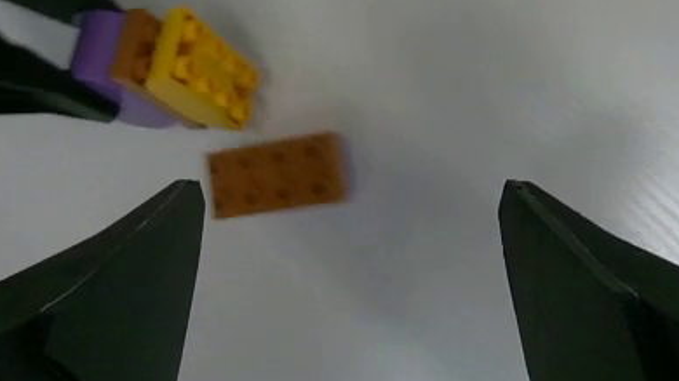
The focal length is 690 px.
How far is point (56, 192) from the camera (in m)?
0.37
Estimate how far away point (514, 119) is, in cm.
29.9
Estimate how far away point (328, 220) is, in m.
0.32
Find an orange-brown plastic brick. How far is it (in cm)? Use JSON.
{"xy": [298, 171], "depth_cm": 29.8}
